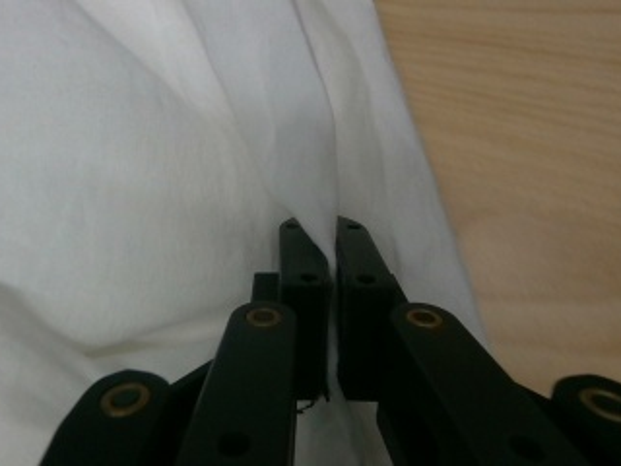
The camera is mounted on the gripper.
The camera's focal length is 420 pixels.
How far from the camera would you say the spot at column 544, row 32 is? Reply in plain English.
The spot at column 544, row 32 has a depth from the camera of 150 mm.
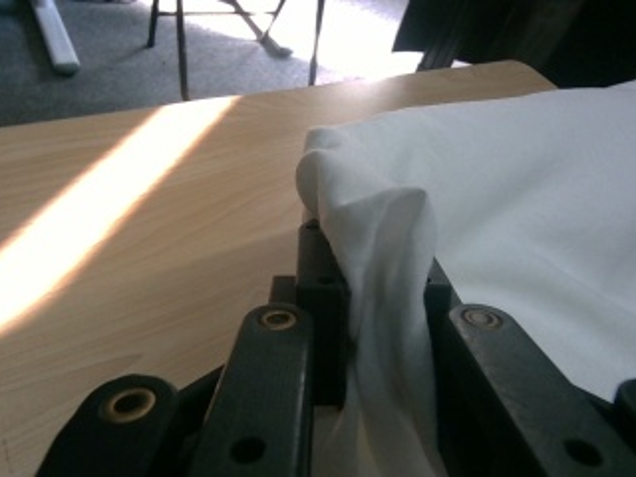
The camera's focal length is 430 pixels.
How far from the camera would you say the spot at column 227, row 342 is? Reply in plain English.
The spot at column 227, row 342 has a depth from the camera of 236 mm.
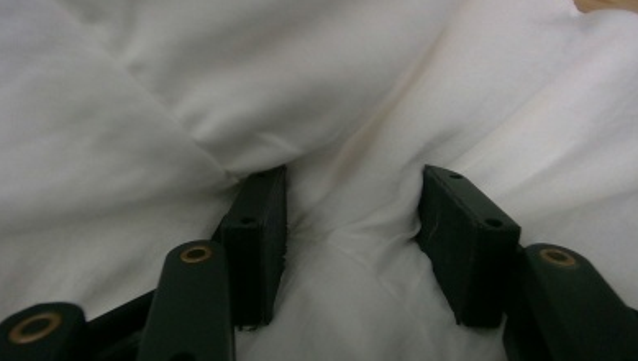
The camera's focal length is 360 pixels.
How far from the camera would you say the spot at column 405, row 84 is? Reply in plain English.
The spot at column 405, row 84 has a depth from the camera of 111 mm.
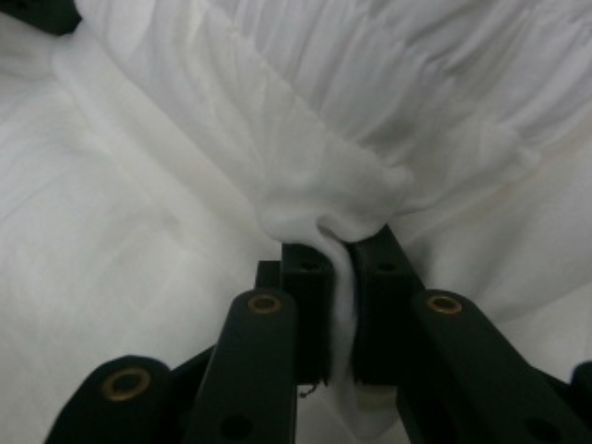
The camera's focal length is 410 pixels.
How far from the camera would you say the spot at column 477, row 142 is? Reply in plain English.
The spot at column 477, row 142 has a depth from the camera of 102 mm.
